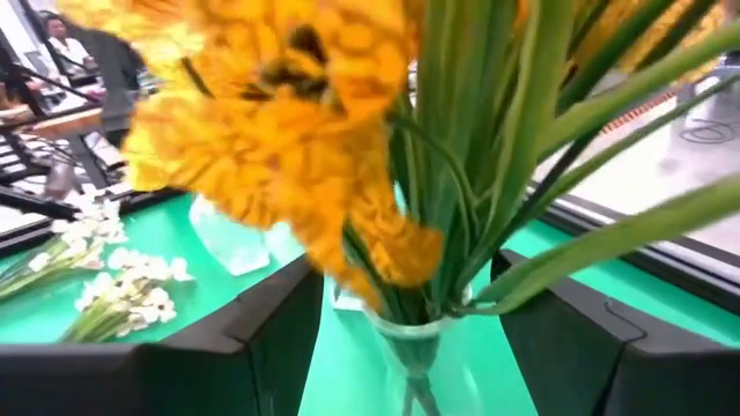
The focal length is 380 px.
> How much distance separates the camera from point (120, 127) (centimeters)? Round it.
Approx. 55 cm
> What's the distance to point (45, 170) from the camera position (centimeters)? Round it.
Approx. 176 cm
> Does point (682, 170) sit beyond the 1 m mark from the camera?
Yes
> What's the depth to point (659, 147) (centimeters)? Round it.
Approx. 227 cm
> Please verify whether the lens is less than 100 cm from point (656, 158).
No
